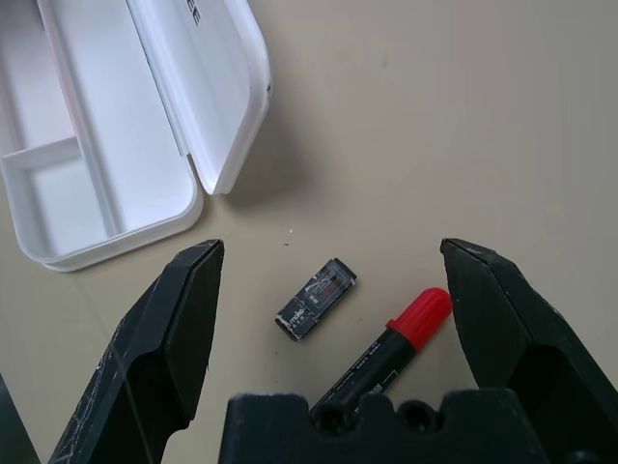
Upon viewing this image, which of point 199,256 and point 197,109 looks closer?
point 199,256

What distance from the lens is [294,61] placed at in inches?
9.22

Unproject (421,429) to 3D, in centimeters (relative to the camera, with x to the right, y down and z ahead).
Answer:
(1.9, 3.1, 6.0)

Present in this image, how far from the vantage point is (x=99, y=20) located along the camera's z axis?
23.2 cm

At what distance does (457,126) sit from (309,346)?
155mm

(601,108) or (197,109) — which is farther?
(601,108)

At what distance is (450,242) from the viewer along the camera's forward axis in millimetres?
119

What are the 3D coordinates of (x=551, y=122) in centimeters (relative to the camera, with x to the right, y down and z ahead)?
(15.3, -6.7, 23.2)

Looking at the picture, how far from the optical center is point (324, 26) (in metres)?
0.243

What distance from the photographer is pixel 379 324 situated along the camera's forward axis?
19.4 cm

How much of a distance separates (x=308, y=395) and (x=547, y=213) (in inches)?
6.53

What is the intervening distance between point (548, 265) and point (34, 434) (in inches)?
10.55

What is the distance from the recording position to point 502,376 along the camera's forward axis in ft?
0.283

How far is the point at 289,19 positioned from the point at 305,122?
7.4 cm

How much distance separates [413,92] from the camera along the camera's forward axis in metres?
0.233

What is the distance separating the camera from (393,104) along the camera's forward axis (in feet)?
0.754

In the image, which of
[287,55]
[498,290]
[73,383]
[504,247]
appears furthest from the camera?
[287,55]

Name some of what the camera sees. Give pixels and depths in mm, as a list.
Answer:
- small dark grey block [316, 299]: 189 mm
- red marker [386, 349]: 180 mm
